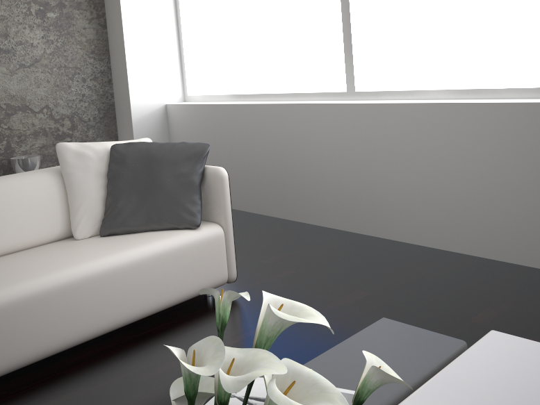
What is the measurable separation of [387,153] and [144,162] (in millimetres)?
1502

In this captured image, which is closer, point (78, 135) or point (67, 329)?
point (67, 329)

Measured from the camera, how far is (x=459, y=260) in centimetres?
344

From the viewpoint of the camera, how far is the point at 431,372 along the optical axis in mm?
1715

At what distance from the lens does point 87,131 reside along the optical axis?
17.7ft

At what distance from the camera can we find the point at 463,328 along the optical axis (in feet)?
8.66

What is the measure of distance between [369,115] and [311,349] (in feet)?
5.71

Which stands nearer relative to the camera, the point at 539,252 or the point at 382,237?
the point at 539,252

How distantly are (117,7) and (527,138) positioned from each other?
365cm

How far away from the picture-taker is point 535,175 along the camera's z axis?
3.10m

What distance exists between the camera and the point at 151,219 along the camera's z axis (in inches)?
122

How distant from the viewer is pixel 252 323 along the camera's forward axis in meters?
2.89

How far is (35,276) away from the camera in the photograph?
2.58m

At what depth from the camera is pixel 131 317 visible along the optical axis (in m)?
2.83

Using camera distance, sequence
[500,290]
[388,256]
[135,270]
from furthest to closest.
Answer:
1. [388,256]
2. [500,290]
3. [135,270]

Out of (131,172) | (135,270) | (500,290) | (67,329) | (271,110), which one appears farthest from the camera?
(271,110)

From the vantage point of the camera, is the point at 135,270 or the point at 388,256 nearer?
the point at 135,270

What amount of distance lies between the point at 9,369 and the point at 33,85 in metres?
3.16

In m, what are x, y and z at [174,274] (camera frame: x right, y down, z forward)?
(-0.45, 0.33, 2.96)

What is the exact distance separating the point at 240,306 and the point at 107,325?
65 centimetres

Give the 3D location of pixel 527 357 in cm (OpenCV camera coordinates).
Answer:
(71, 42, 172)

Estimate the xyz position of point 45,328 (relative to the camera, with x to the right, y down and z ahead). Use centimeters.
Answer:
(-89, 49, 255)

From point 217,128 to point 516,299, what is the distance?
9.49 feet
